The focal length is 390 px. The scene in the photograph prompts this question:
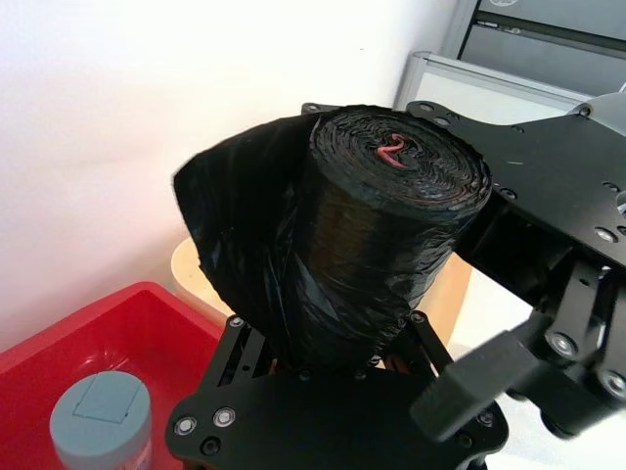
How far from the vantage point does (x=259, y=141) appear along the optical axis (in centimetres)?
9.6

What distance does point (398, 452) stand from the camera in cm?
9.8

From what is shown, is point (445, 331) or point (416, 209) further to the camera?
point (445, 331)

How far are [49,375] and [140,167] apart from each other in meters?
0.17

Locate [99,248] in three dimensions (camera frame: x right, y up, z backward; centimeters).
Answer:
(-17.7, -1.0, -31.8)

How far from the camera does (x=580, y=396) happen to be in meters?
0.06

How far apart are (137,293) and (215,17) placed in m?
0.24

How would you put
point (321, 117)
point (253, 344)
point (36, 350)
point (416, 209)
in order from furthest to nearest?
point (36, 350), point (253, 344), point (321, 117), point (416, 209)

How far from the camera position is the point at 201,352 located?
30.8 centimetres

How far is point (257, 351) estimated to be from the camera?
0.437 ft

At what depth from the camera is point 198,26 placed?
0.32 metres

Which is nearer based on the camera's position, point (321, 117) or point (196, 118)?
point (321, 117)

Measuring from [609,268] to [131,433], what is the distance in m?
0.23

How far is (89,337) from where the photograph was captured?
11.18 inches

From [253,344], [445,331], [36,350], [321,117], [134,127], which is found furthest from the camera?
[445,331]

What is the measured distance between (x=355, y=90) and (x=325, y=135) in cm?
61.4

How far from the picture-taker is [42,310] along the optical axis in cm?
29.1

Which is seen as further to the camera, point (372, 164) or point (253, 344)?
point (253, 344)

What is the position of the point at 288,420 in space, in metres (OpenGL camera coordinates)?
(-0.007, -0.050, -0.103)

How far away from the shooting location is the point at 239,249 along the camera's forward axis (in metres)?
0.11

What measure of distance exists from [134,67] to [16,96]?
0.08 metres

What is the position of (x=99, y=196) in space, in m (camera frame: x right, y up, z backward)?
(-0.166, 0.031, -0.297)
